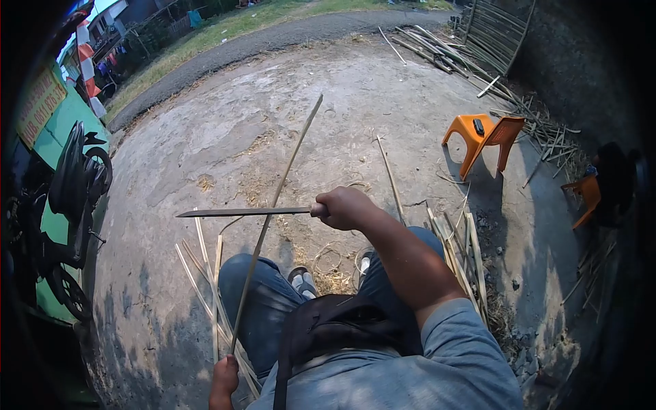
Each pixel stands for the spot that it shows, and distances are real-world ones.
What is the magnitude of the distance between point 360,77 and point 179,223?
1.545m

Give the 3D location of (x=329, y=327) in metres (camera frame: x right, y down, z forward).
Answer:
(0.001, 0.184, 0.289)

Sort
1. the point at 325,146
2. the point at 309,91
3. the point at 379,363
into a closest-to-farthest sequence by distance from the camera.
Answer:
the point at 379,363
the point at 325,146
the point at 309,91

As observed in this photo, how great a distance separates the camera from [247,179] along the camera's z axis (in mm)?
995

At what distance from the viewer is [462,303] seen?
0.883ft

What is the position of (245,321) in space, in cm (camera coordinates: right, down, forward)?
(-18.5, 24.7, 38.9)

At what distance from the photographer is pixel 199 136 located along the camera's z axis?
1.176 metres

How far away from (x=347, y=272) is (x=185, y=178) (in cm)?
102.3

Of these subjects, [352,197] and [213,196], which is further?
[213,196]

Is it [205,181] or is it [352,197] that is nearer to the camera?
[352,197]

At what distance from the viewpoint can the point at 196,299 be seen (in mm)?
727

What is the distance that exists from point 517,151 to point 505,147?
413 millimetres

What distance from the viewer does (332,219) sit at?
41.4 centimetres

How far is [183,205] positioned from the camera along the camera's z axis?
3.076ft

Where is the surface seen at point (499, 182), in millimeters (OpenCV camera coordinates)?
(964, -152, 893)

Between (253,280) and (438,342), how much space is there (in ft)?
1.248

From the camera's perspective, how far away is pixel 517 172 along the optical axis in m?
0.908

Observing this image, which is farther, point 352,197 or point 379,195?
point 379,195

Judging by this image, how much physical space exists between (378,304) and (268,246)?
584 millimetres

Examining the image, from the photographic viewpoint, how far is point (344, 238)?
2.819 feet

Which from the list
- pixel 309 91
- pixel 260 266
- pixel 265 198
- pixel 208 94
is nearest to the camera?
pixel 260 266

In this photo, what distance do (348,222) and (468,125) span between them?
906mm

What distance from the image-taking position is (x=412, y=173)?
962 millimetres
